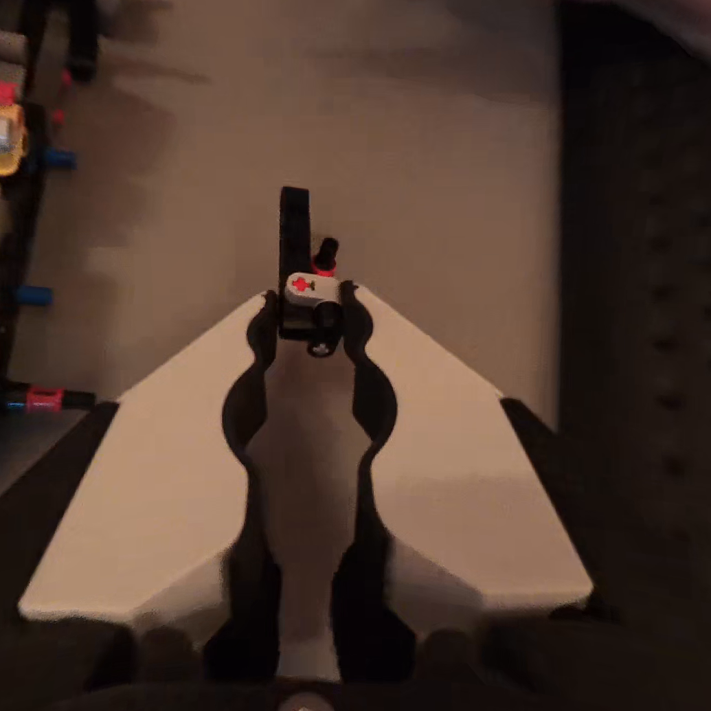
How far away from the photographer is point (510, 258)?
0.220 metres

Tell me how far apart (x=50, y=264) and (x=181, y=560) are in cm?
12.6

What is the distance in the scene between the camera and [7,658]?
5.7 cm

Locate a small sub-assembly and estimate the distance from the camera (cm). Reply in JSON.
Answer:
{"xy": [304, 277], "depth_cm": 14.1}

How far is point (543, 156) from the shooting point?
0.815 feet

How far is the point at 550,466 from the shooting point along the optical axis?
0.278ft

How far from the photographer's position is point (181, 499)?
0.248 feet

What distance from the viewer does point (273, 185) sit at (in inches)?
7.71

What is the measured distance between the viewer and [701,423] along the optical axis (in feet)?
0.628

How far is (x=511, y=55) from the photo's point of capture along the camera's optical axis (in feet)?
0.882

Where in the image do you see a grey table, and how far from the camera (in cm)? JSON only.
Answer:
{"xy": [336, 55], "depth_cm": 23.0}

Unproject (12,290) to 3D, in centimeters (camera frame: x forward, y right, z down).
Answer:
(14.1, -9.2, -1.7)

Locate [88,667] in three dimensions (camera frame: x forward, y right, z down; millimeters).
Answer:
(56, -28, 32)
